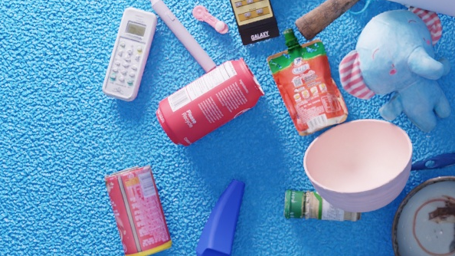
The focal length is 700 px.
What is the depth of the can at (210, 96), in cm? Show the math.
Edges: (162, 129), (253, 75)
Real span parallel to the image plane ≈ 15.0 cm
Span in pixels = √((253 − 162)² + (129 − 75)²) = 106 px
Depth = focal length × real span ÷ span in pixels = 700 × 15.0 ÷ 106 = 99.1 cm
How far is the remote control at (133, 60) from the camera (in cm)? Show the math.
Edges: (142, 10), (117, 98)
Real span parallel to the image plane ≈ 13.4 cm
Span in pixels = √((142 − 117)² + (98 − 10)²) = 91 px
Depth = focal length × real span ÷ span in pixels = 700 × 13.4 ÷ 91 = 103.1 cm
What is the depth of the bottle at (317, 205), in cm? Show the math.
Edges: (283, 210), (360, 213)
Real span parallel to the image plane ≈ 11.0 cm
Span in pixels = √((360 − 283)² + (213 − 210)²) = 77 px
Depth = focal length × real span ÷ span in pixels = 700 × 11.0 ÷ 77 = 100.0 cm
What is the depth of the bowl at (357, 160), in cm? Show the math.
Edges: (303, 165), (411, 165)
Real span parallel to the image plane ≈ 14.9 cm
Span in pixels = 411 − 303 = 108 px
Depth = focal length × real span ÷ span in pixels = 700 × 14.9 ÷ 108 = 96.6 cm
